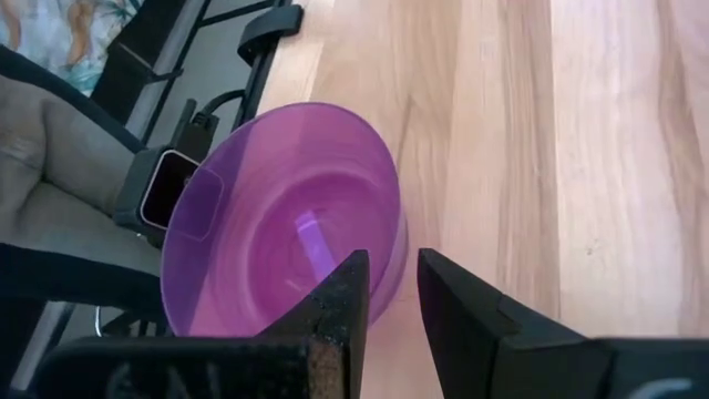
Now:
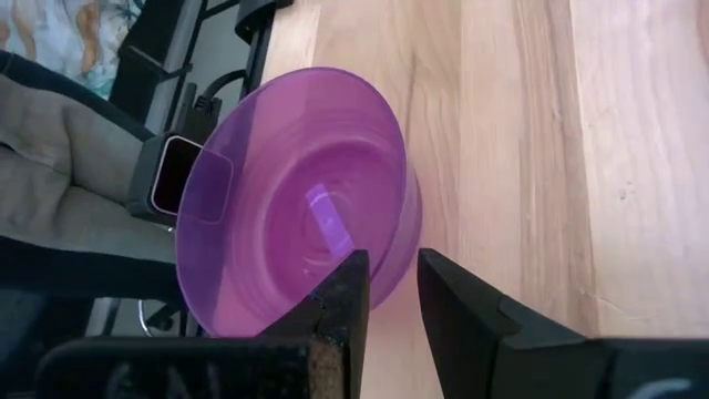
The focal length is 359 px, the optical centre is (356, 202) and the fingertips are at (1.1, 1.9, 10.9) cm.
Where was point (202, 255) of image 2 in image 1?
[185, 269]
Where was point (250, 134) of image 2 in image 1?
[244, 157]
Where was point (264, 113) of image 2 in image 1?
[259, 139]
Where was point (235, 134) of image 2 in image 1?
[229, 156]
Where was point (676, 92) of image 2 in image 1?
[638, 163]
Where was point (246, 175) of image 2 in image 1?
[236, 196]
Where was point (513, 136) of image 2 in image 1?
[495, 183]
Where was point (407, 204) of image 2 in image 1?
[400, 235]
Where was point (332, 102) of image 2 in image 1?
[330, 135]
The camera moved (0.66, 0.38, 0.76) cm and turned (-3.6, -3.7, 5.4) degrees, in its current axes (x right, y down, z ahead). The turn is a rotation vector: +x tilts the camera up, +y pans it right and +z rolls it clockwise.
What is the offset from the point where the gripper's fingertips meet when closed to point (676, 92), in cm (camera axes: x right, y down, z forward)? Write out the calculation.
In image 1: (638, 163)
Lens distortion: small
With the camera's turn undone = (638, 163) rotated by (3.6, 3.7, -5.4) degrees = (675, 108)
Disparity in y = 108 - 92 = 16 px
Pixels from centre = 108 - 202 = -94 px
Depth = (focal length * move down - pixels from centre * move ahead) / disparity = (359 * 0.38 - (-94) * 0.76) / 16 = (136.42 - (-71.44)) / 16 = 207.86 / 16 = 13.0 cm
Right of the camera ≈ 11.8 cm
Down from the camera ≈ -4.0 cm
From the fingertips = (right, down, depth) - fingertips = (11.8, -4.0, 13.0) - (1.1, 1.9, 10.9) = (10.7, -5.9, 2.1) cm
Between the fingers? no
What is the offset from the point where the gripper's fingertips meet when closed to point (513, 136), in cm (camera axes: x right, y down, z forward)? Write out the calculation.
In image 1: (495, 183)
Lens distortion: small
With the camera's turn undone = (495, 183) rotated by (3.6, 3.7, -5.4) degrees = (520, 145)
Disparity in y = 145 - 136 = 9 px, too small to triangulate
Depth ≈ 15.2 cm
Right of the camera = (x - centre x) * depth / focal length = (513 - 356) * 15.2 / 359 = 6.6 cm
Down from the camera = (y - centre y) * depth / focal length = (136 - 202) * 15.2 / 359 = -2.8 cm
From the fingertips = (right, down, depth) - fingertips = (6.6, -2.8, 15.2) - (1.1, 1.9, 10.9) = (5.5, -4.7, 4.3) cm
Between the fingers? no
